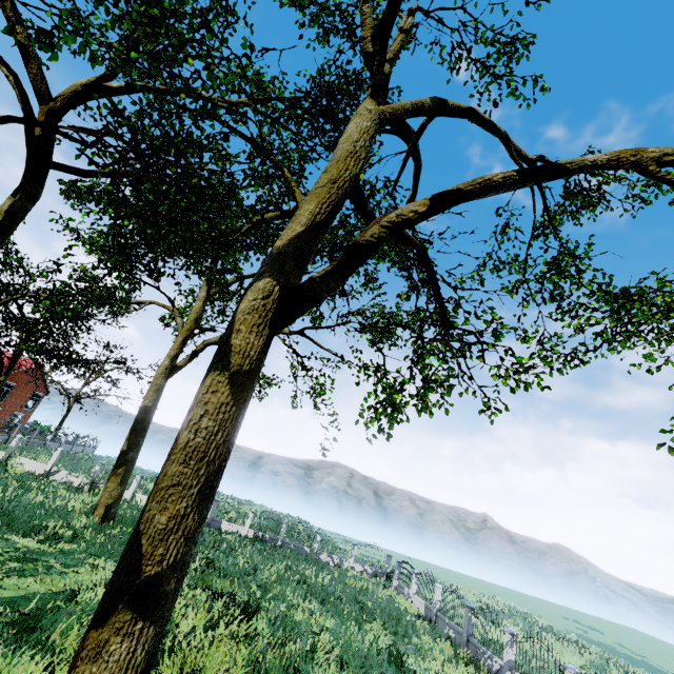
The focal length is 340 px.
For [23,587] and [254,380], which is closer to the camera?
[254,380]

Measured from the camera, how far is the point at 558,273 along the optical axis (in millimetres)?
16562

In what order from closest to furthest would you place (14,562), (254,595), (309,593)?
(14,562) → (254,595) → (309,593)

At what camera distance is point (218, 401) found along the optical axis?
4668 mm

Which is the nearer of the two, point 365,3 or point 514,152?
point 365,3

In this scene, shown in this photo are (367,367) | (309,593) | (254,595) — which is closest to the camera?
(254,595)

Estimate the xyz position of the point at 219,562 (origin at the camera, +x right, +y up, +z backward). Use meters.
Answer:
(-6.33, -12.17, -18.16)

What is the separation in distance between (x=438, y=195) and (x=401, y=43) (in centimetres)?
785

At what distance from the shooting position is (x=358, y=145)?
21.6 ft

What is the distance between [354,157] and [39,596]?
15.1m

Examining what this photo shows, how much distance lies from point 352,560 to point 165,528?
29309 mm

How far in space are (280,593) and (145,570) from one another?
55.7ft

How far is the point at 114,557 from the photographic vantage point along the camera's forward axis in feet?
48.8

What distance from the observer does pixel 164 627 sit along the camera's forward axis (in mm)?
4172

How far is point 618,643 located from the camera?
40031 millimetres

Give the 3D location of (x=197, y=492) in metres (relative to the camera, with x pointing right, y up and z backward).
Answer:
(-1.82, -2.02, -4.39)

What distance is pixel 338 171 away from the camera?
6117 mm

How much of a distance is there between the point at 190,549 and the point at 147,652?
1.07 meters

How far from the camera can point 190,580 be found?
1492 centimetres

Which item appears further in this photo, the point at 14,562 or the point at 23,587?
the point at 14,562

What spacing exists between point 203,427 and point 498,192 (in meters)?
6.09

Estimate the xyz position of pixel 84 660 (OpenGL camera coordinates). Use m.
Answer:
(-2.78, -3.57, -3.71)

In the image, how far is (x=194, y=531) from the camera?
171 inches
